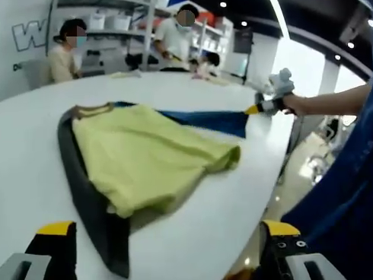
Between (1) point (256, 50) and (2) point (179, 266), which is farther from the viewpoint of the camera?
(1) point (256, 50)

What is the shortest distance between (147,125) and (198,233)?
29.1 centimetres

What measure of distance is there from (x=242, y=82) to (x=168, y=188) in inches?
88.03

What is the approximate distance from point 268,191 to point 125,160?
288mm

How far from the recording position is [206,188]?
268mm

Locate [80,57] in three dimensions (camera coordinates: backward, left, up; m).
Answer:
(-1.801, 1.501, 1.279)

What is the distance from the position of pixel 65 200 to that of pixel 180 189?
0.572 feet

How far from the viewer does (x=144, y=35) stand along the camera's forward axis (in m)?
2.13

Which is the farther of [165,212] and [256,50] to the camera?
[256,50]

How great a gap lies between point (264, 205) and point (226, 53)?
206.79 inches

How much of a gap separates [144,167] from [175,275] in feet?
0.60

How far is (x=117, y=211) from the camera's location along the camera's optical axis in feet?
0.51

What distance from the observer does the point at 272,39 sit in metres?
4.15

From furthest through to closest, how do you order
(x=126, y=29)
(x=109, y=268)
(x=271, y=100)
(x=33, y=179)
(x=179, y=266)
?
(x=126, y=29) > (x=271, y=100) > (x=33, y=179) > (x=179, y=266) > (x=109, y=268)

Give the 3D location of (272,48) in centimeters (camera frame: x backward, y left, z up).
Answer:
(-428.2, -300.5, 312.9)

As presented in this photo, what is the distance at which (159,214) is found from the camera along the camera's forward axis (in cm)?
20.4

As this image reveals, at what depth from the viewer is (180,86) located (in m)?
0.96

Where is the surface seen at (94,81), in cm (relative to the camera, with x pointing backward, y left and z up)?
(-82.8, 54.9, 37.0)

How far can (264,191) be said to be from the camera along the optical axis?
0.29 meters

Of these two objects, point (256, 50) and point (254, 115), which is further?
point (256, 50)

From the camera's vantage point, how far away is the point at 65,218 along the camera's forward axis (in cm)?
15.4

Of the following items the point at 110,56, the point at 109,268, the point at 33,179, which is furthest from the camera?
the point at 110,56

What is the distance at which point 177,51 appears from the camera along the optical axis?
1.50m
